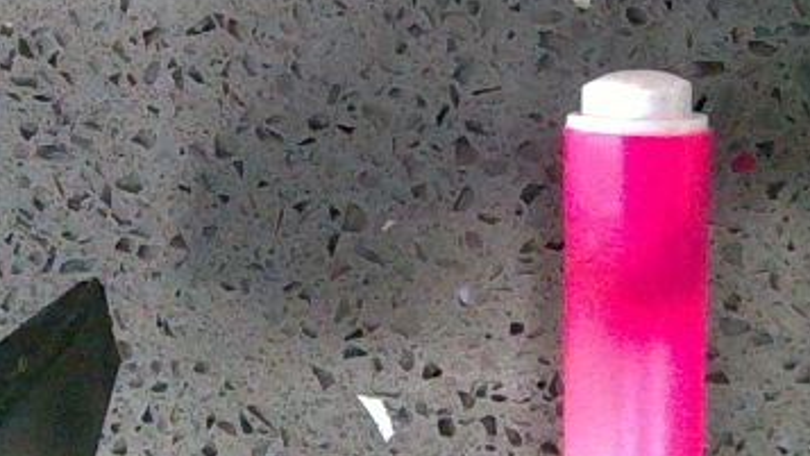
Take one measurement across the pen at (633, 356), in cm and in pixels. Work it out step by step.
Real size: about 1.5 cm
Edge pixels: (563, 356), (706, 358)
Size in pixels = sqrt((706 - 563)^2 + (358 - 356)^2) = 143 px
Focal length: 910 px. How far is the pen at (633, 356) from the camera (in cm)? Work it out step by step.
Depth = focal length * real size / size in pixels = 910 * 1.5 / 143 = 9.5 cm
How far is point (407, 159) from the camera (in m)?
0.105
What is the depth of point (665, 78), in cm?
9.2
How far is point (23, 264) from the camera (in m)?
0.113
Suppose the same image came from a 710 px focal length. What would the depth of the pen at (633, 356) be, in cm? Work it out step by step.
Depth = focal length * real size / size in pixels = 710 * 1.5 / 143 = 7.4 cm
